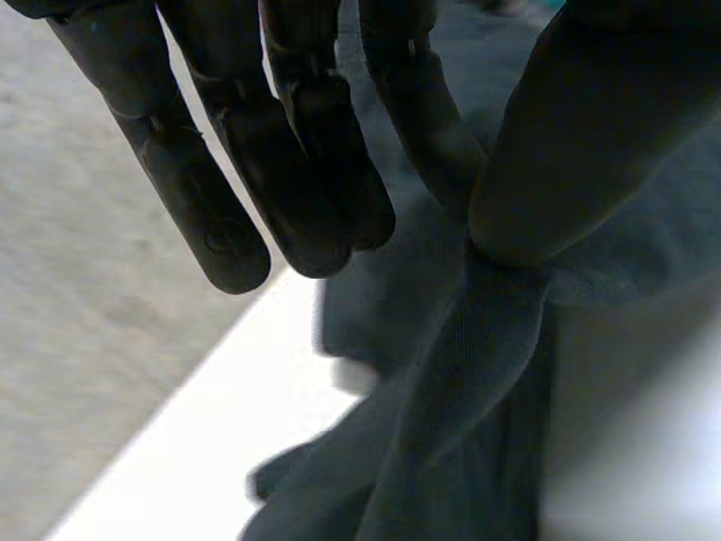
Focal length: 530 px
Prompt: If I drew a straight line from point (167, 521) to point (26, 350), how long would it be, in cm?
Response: 27.9 centimetres

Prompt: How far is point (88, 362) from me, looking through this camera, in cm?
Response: 59.7 centimetres

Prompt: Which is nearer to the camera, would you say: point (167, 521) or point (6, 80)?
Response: point (167, 521)

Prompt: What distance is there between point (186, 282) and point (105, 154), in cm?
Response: 17.4 centimetres

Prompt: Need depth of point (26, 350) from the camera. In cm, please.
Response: 56.5 centimetres

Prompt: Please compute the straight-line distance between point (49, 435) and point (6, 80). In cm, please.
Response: 37.9 centimetres

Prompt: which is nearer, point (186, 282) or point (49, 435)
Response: point (49, 435)

